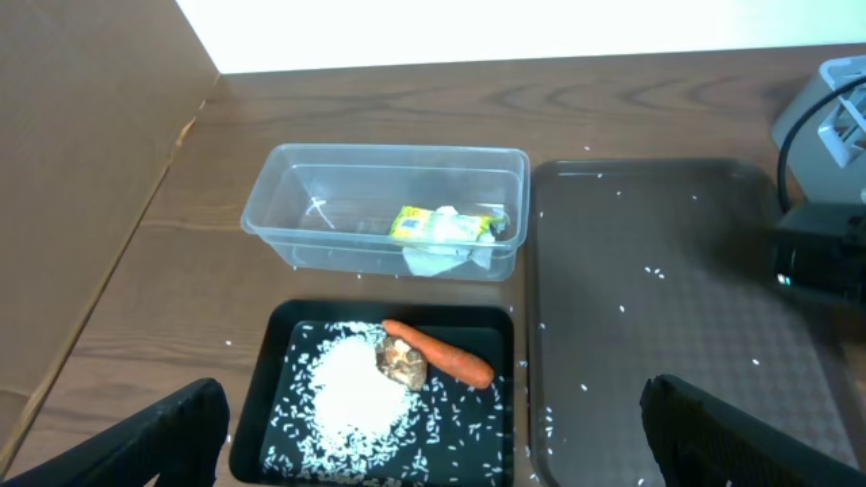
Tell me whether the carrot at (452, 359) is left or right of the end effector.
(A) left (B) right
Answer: B
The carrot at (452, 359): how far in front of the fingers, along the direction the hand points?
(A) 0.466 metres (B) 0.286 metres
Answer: B
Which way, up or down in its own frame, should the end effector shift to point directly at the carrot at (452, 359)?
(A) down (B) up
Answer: A
